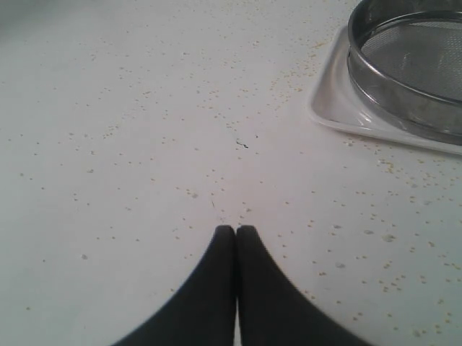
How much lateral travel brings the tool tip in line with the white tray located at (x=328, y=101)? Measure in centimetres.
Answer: 9.5 centimetres right.
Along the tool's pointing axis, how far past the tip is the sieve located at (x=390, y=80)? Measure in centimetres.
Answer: About 19.3 centimetres.
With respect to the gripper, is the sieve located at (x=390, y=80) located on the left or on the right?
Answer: Right.
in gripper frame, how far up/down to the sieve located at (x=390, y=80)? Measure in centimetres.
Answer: 2.8 centimetres up.
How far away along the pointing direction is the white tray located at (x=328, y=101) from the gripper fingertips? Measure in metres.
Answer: About 0.245 metres.
